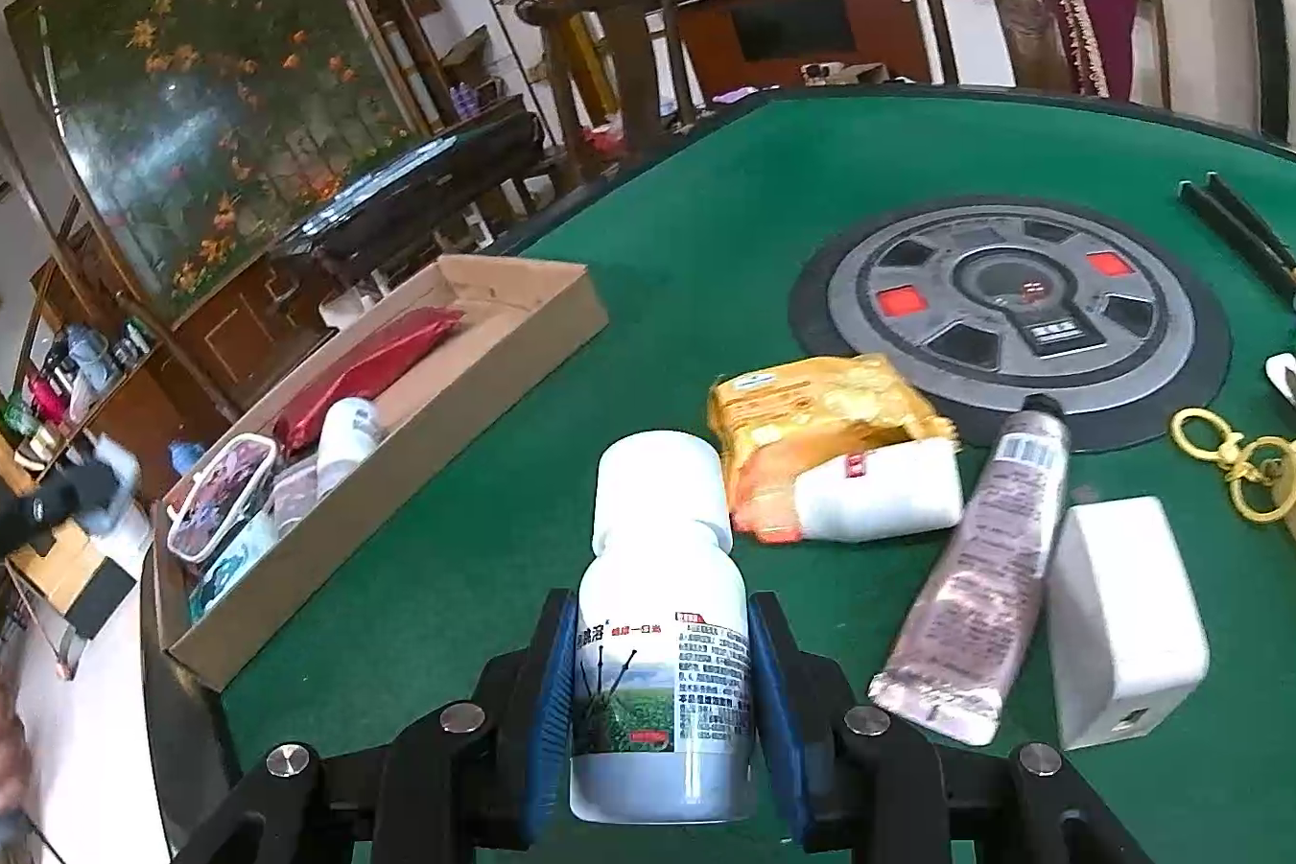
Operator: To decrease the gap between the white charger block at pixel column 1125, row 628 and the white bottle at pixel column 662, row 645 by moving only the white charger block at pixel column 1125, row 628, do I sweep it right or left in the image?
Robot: left
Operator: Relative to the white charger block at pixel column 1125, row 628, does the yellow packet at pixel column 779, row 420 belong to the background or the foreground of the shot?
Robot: the background
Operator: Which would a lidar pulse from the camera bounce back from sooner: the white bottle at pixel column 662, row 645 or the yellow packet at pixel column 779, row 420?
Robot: the white bottle
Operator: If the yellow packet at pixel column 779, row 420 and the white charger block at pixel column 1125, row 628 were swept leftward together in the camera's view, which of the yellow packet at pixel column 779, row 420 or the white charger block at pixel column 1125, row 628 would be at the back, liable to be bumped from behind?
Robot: the white charger block
